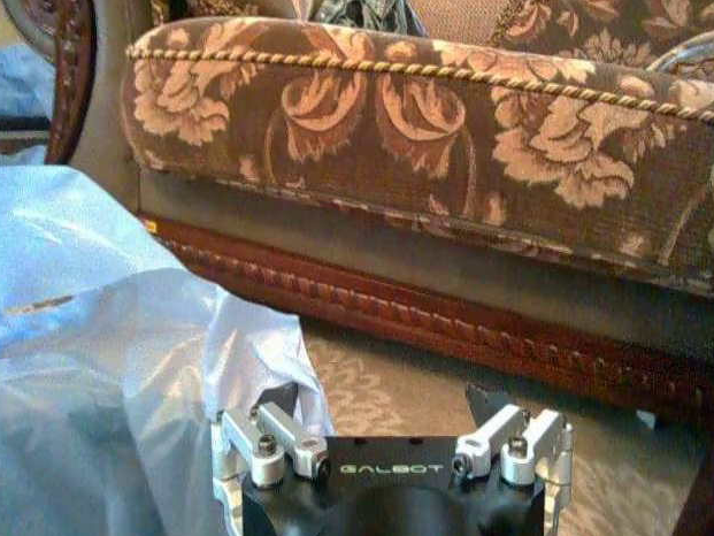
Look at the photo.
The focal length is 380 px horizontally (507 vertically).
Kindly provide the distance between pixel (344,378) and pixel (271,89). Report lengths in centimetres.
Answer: 41.8cm.
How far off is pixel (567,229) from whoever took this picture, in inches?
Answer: 20.5in.
